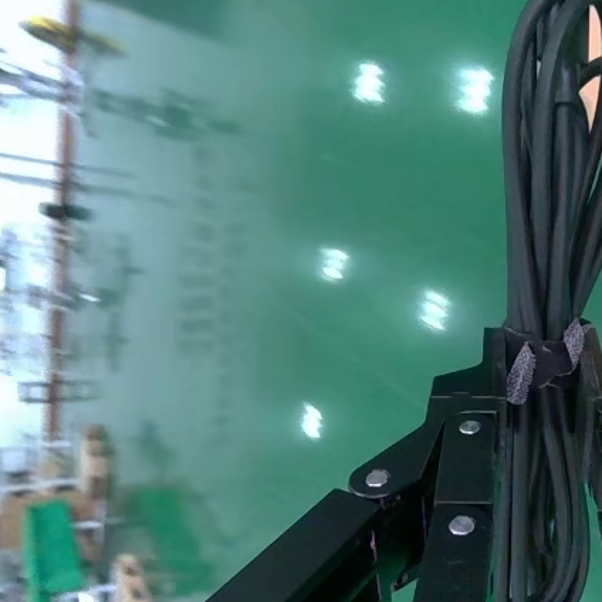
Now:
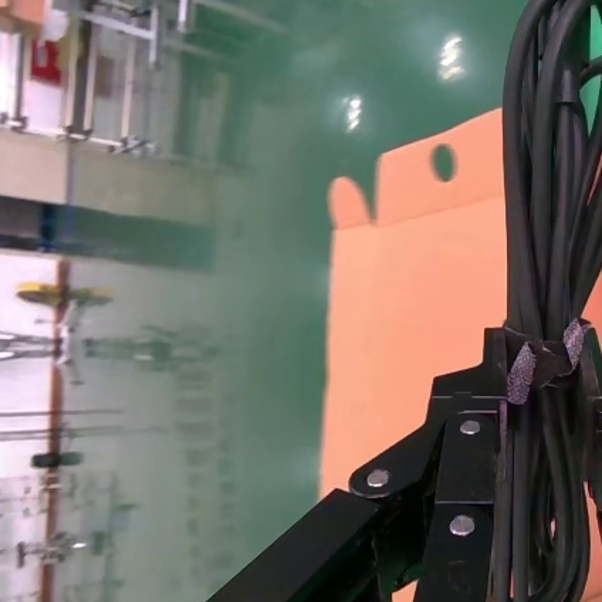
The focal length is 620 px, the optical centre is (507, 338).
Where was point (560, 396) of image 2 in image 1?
moved
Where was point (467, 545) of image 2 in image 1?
on the gripper
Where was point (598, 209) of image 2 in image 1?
moved
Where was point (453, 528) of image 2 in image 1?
on the gripper
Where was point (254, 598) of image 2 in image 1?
on the gripper
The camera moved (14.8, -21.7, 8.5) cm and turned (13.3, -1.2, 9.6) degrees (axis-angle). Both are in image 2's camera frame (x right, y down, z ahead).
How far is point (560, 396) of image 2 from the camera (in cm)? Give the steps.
In image 1: it moved, so can't triangulate
Depth by eye ≈ 15.2 cm
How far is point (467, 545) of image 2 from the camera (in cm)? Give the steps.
In image 1: it moves with the camera, so can't triangulate
Depth by eye ≈ 9.2 cm
